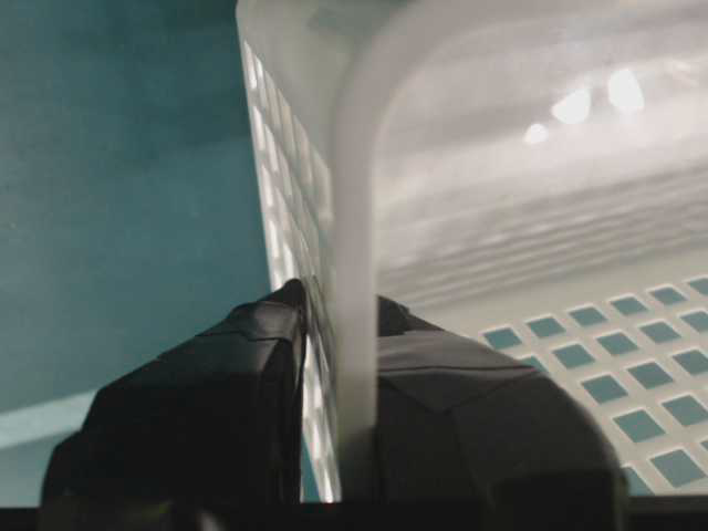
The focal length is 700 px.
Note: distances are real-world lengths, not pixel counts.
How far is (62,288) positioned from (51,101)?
5.7 centimetres

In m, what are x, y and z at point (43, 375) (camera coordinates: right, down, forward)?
(-0.095, 0.037, 0.223)

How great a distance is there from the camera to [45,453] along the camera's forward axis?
23.6cm

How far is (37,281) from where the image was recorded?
209 mm

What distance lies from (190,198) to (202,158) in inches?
0.52

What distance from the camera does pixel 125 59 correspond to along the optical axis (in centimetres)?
19.1

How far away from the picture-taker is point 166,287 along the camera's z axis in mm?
223

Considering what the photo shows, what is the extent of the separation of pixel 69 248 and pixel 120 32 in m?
0.065

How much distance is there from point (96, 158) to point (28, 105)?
22mm

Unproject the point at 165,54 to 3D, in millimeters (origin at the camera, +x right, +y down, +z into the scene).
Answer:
(-49, -56, 193)

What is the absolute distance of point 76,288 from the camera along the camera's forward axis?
0.701 ft

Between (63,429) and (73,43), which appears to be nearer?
(73,43)

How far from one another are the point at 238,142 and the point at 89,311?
7.1cm

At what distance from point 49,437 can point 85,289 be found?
0.056 meters

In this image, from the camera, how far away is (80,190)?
7.95 inches

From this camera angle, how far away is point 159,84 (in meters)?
0.196

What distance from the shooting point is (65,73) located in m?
0.188

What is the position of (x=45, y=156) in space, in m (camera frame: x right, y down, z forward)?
(-0.082, -0.029, 0.195)

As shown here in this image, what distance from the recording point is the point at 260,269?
229 mm
